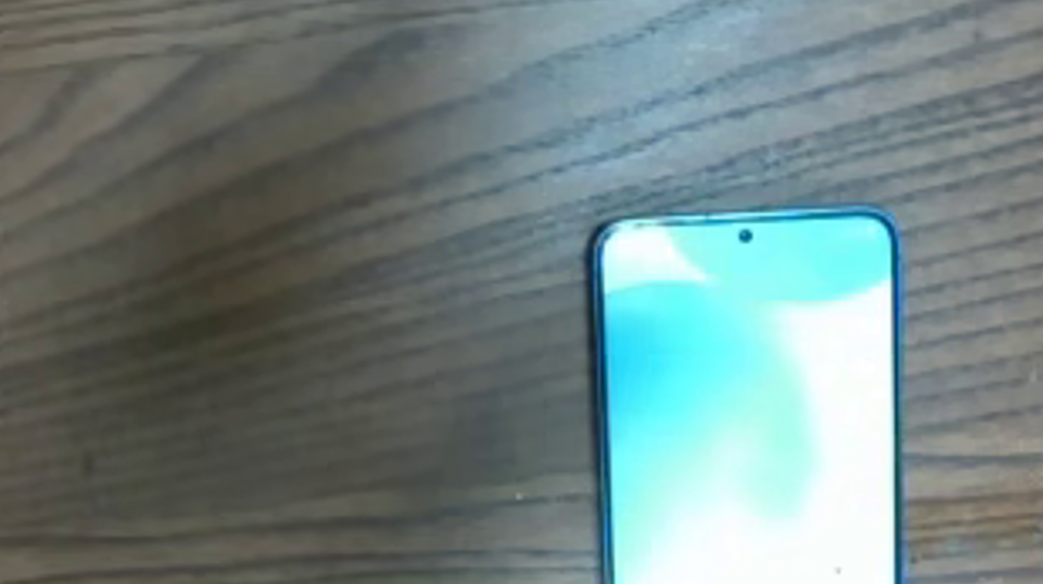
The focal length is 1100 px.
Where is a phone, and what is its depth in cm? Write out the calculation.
Pixel: (747, 298)
Opposite edges: (605, 518), (898, 506)
Size in pixels = √((898 - 605)² + (518 - 506)²) = 293 px
Real size ≈ 7.4 cm
Depth = focal length × real size / size in pixels = 1100 × 7.4 / 293 = 27.8 cm
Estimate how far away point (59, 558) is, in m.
0.29
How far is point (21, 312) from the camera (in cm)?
28.7
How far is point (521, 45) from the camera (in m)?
0.28
